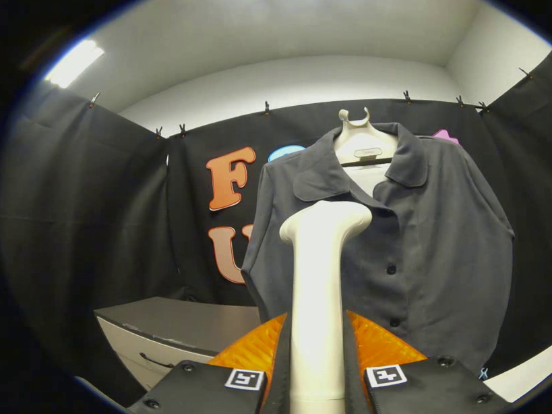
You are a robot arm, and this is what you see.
Distance of the spot at x=357, y=197 from the lens? In cm, please. A rough figure will do.
31
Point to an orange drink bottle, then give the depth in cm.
No orange drink bottle in view
Give me the range from the camera to the dark grey button-up shirt @ x=431, y=253. In cm, please. A rough figure will do.
27
Could you estimate how far the spot at x=137, y=176 is from the camera? In cm, please. A rough figure will do.
103
depth of the grey cabinet @ x=175, y=336
In cm, please. A rough figure will do.
37
